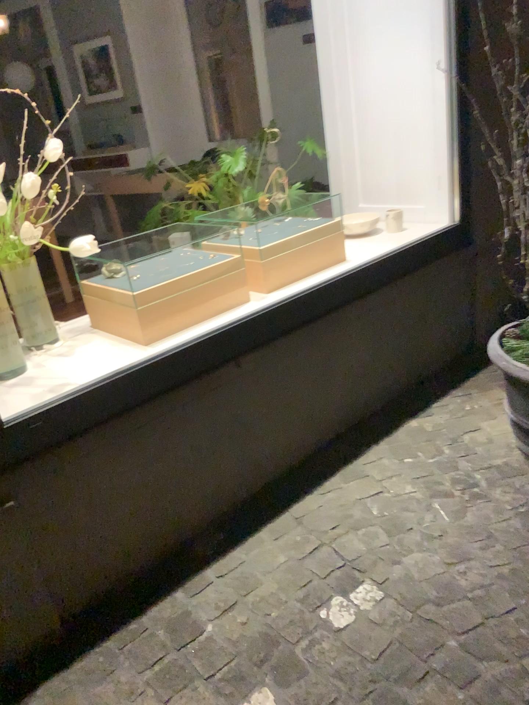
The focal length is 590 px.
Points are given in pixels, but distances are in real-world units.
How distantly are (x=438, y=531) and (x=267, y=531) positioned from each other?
556 millimetres

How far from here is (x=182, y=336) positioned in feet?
6.57

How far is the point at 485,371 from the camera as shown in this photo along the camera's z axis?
2.82 m

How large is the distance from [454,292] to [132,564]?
1.92 meters

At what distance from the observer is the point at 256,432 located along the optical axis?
2115 millimetres

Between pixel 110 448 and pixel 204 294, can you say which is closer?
pixel 110 448

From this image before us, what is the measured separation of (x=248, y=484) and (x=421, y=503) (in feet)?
2.01

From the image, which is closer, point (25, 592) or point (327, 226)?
point (25, 592)

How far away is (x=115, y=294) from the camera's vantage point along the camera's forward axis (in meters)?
1.95

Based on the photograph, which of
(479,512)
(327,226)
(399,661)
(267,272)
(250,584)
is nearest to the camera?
(399,661)

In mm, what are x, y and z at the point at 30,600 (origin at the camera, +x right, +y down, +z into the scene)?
(-630, 691, 1588)

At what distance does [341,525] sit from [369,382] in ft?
2.46

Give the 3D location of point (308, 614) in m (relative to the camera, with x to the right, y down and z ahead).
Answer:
(0.13, 0.76, 1.66)

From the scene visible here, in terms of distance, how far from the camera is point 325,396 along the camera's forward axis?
2.34m

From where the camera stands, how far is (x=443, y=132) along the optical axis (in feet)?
8.74

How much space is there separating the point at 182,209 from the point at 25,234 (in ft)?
4.63

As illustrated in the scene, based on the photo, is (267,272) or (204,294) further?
(267,272)

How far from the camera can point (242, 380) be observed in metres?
2.02

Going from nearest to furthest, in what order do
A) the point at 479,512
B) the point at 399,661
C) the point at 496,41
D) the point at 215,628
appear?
the point at 399,661, the point at 215,628, the point at 479,512, the point at 496,41

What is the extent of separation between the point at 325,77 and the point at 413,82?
0.54 meters

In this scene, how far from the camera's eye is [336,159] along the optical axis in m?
3.18

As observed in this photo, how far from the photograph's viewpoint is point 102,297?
2000mm

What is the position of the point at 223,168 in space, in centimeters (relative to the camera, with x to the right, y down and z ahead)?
(-21, -93, 310)
